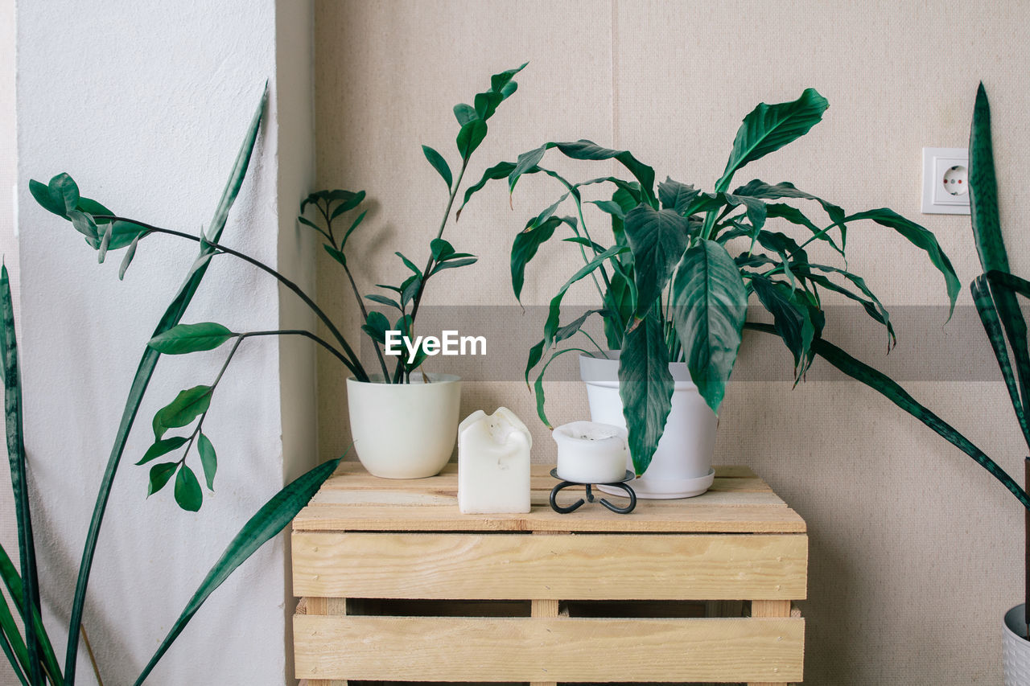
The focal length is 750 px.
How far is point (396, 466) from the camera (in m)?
0.935
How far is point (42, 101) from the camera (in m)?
0.883
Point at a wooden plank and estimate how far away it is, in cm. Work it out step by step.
Location: (554, 521)
Edge pixels: (294, 521), (801, 517)
Apparent size = √((801 - 294)² + (521 - 517)²) = 507 px
Real size ≈ 54.5 cm
Depth = focal length · real size / apparent size = 750 · 54.5 / 507 = 80.6 cm
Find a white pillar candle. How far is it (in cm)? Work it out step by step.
Location: (493, 463)
Edge pixels: (492, 513), (499, 407)
Apparent size = √((499 - 492)² + (513 - 407)²) = 106 px
Real size ≈ 11.6 cm
Depth = focal length · real size / apparent size = 750 · 11.6 / 106 = 82.1 cm
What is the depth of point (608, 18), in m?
1.051
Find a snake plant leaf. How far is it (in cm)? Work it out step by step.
Location: (147, 372)
Edge pixels: (65, 677), (267, 88)
Apparent size = √((267 - 65)² + (677 - 88)²) = 623 px
Real size ≈ 68.0 cm
Depth = focal length · real size / apparent size = 750 · 68.0 / 623 = 81.9 cm
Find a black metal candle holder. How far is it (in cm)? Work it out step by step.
Location: (591, 494)
Edge pixels: (551, 494), (636, 494)
Apparent size = 636 - 551 = 85 px
Real size ≈ 9.2 cm
Depth = focal length · real size / apparent size = 750 · 9.2 / 85 = 81.2 cm
